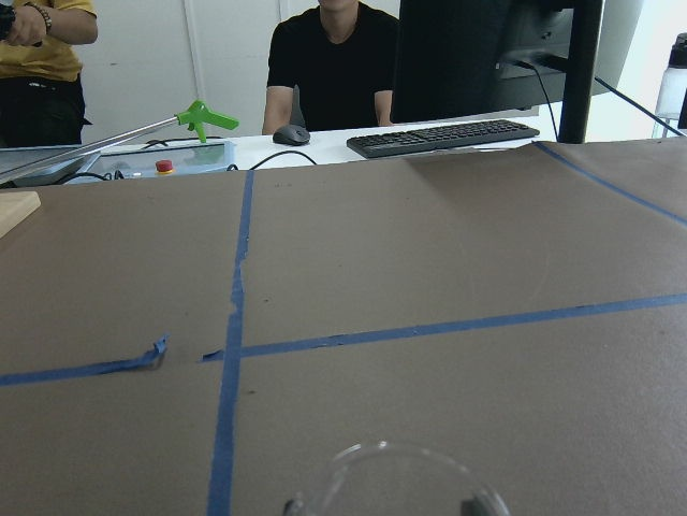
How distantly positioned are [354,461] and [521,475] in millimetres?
73

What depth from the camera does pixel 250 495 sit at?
8.37 inches

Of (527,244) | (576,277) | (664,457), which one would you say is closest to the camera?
(664,457)

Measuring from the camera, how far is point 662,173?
58.9 cm

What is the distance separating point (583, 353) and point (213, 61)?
7.885 ft

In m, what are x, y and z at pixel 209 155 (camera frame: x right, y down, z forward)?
(-0.279, -0.208, 1.025)

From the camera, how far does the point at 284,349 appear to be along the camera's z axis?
30.5 centimetres

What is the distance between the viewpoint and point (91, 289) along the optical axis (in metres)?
0.381

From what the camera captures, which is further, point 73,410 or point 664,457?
point 73,410

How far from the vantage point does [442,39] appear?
69.1 cm

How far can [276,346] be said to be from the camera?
1.009ft

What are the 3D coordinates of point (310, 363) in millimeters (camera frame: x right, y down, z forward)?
(-20, 63, 291)

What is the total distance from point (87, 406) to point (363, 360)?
15.2 cm

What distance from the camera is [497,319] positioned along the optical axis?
12.84 inches

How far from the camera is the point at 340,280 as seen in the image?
38.1 cm

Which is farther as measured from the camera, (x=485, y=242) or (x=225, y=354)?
(x=485, y=242)

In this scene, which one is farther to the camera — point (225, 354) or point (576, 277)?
point (576, 277)

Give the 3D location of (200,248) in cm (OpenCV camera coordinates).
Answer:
(-12.9, -0.7, 44.3)

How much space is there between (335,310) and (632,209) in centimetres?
33.9

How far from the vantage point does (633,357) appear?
286 millimetres

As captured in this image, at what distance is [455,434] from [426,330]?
0.087m

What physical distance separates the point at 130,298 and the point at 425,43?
526 millimetres

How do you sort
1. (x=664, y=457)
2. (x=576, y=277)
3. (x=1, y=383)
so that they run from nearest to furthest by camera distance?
1. (x=664, y=457)
2. (x=1, y=383)
3. (x=576, y=277)
